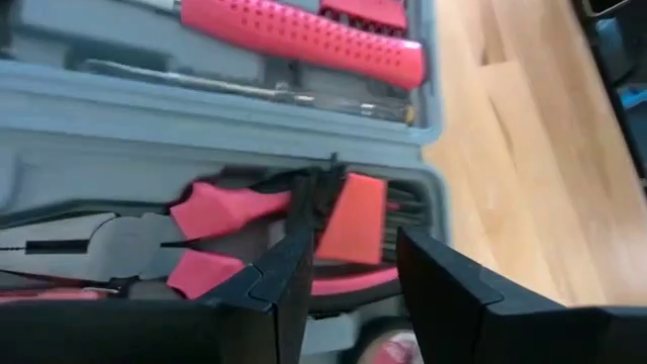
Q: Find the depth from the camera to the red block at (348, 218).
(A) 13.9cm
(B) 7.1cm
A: (A)
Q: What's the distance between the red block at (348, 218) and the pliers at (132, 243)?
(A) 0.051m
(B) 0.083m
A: (B)
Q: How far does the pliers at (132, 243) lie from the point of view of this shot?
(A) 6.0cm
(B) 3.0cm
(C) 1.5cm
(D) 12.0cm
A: (D)
